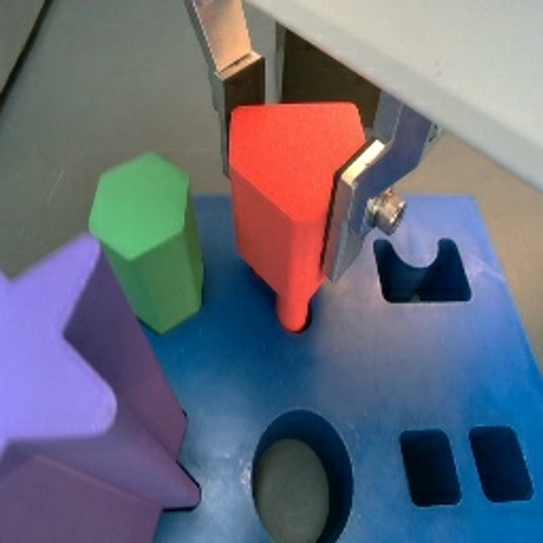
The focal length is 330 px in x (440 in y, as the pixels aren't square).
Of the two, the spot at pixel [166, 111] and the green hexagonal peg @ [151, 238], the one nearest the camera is the green hexagonal peg @ [151, 238].
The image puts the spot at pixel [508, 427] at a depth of 155 millimeters.
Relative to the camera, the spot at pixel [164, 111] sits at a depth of 304 millimeters.
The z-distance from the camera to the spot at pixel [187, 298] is 156 millimeters.
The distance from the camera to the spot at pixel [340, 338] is 176 millimeters.
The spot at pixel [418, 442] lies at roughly 167 millimeters from the camera.
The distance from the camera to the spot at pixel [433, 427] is 160 millimeters.
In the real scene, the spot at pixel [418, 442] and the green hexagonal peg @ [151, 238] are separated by 148 millimeters, point to point.
